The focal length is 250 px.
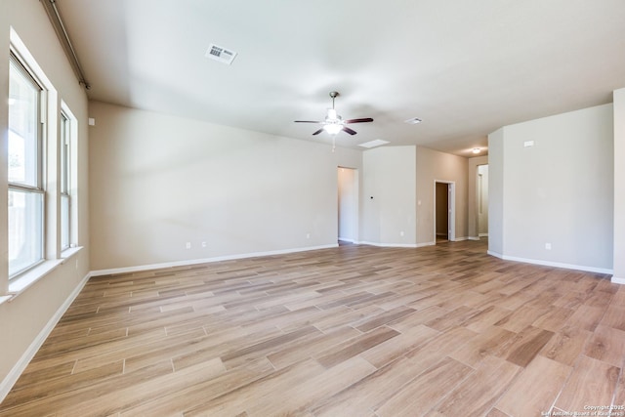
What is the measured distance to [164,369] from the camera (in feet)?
5.96

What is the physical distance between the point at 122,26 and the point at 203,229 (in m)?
3.54

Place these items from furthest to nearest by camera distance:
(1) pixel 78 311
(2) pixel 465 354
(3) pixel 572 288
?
1. (3) pixel 572 288
2. (1) pixel 78 311
3. (2) pixel 465 354

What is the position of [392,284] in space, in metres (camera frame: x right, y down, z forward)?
(1.20, 1.15, 3.81)

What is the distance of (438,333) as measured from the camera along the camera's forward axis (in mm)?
2328

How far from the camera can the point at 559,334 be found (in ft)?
7.64

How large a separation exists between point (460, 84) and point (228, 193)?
15.3ft

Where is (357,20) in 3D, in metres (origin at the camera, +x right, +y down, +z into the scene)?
(0.44, -1.81, 2.44)

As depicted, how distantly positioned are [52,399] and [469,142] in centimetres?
845

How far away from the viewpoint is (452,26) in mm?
2500

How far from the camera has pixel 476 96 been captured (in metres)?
4.04

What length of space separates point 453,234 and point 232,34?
8560mm

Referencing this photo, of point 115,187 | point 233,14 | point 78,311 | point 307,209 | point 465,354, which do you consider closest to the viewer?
point 465,354

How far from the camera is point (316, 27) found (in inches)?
99.6

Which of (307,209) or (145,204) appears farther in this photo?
(307,209)

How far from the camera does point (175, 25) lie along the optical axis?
253 centimetres

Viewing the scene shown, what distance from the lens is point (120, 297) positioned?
3268 mm

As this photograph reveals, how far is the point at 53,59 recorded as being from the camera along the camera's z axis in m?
2.47

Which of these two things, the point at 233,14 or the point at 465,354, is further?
the point at 233,14

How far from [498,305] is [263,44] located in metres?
4.04

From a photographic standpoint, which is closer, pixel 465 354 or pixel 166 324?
pixel 465 354

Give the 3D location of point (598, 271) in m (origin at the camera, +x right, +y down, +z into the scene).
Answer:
(5.10, 1.12, 4.52)

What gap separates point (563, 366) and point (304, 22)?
3.59 meters
